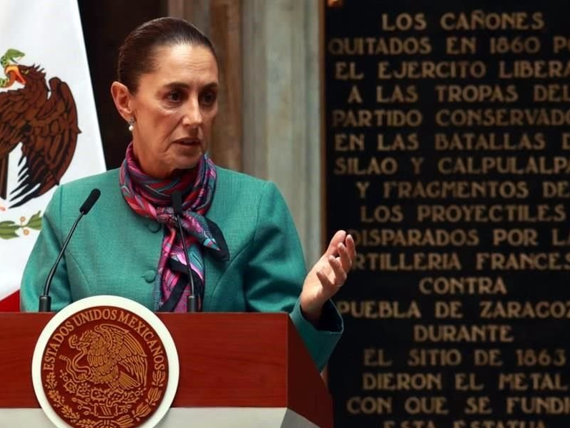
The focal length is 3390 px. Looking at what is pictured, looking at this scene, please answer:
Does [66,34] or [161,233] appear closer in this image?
[161,233]

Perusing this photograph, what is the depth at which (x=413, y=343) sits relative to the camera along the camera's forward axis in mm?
14933

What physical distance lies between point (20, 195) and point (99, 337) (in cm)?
562

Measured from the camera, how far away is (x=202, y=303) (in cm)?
716

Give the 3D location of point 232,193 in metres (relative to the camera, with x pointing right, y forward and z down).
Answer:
(-0.12, 7.54, -0.05)

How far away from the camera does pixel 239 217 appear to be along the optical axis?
24.4ft

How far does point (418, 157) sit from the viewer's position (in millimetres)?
14934

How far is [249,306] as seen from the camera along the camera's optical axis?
7.49 m

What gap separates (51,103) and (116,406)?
5916 millimetres

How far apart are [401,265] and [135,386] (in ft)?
29.6

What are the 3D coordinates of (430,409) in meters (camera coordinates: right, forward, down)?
(0.64, 14.96, 0.86)

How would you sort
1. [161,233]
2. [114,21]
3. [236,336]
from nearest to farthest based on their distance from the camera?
1. [236,336]
2. [161,233]
3. [114,21]

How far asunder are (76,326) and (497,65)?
9.01 metres

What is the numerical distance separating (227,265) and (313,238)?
23.9 ft

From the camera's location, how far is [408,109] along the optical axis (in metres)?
15.0

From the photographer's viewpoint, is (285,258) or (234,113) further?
(234,113)

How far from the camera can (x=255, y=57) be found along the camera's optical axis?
14.7 m

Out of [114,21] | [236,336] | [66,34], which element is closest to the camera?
[236,336]

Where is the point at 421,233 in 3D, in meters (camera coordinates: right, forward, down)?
(0.60, 15.00, 0.09)

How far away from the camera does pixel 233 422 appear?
5.90 metres

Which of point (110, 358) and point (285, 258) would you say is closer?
point (110, 358)

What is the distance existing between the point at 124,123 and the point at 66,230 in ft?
22.1

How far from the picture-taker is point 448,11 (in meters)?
14.9
